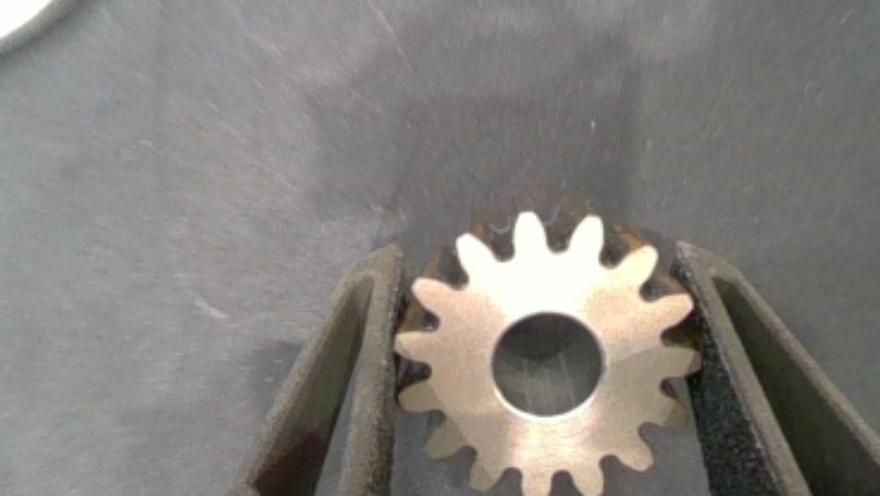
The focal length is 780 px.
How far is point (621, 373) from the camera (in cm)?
10.4
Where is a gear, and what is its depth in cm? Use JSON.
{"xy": [552, 361], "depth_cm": 12.2}
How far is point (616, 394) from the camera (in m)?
0.104
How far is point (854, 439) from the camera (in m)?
0.083
